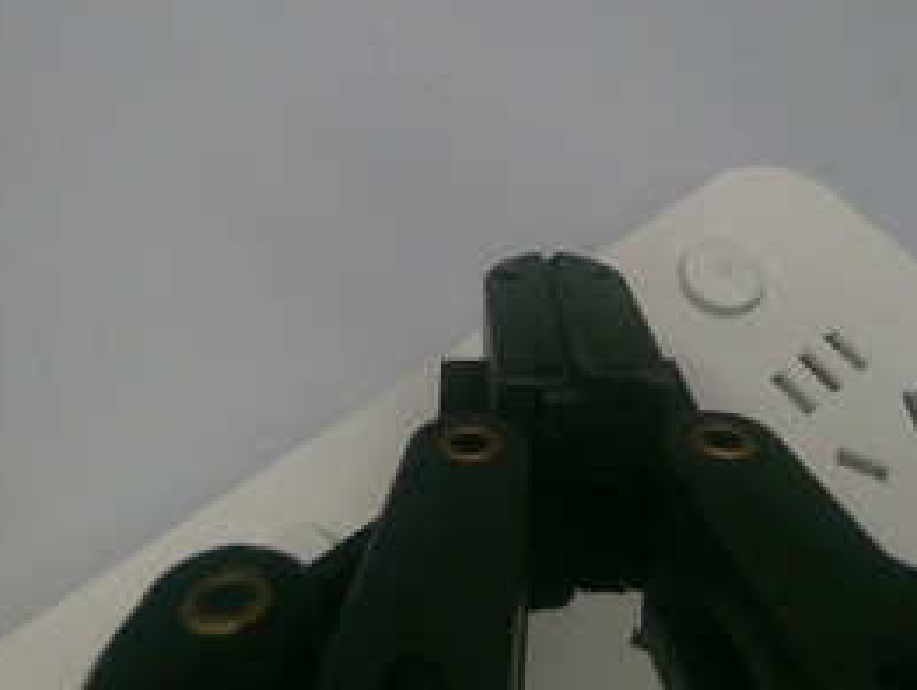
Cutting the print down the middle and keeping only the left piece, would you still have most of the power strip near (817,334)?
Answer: no
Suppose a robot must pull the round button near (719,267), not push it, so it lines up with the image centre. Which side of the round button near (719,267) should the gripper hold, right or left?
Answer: left
